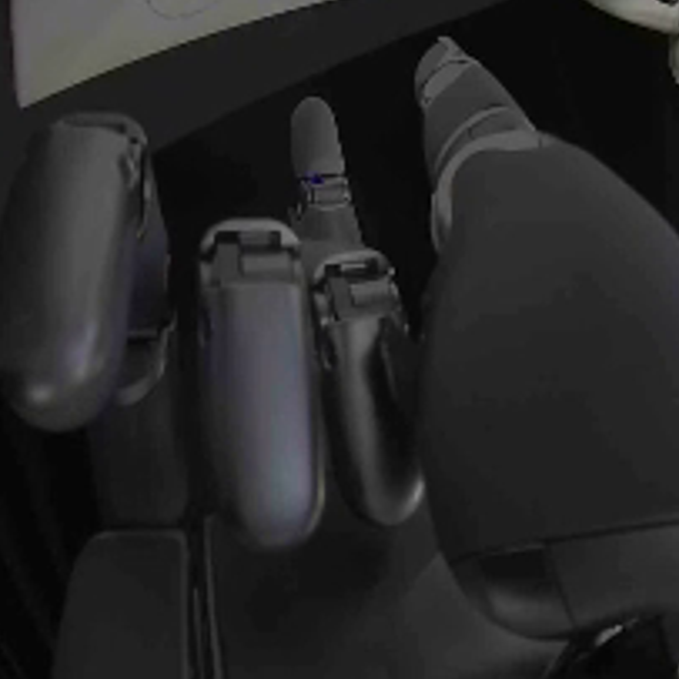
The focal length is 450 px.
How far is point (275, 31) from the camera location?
293 millimetres

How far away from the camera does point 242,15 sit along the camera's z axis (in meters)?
0.237

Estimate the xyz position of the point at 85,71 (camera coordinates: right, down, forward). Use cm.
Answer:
(-13.0, -9.5, 18.8)

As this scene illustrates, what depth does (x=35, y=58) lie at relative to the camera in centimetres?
15.7

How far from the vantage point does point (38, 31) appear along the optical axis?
0.146m

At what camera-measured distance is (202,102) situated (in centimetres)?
31.5

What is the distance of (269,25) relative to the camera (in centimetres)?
27.5

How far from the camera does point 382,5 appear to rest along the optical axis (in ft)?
1.225

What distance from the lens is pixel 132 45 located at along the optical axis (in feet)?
0.640

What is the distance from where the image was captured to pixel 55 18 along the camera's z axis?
14.6cm
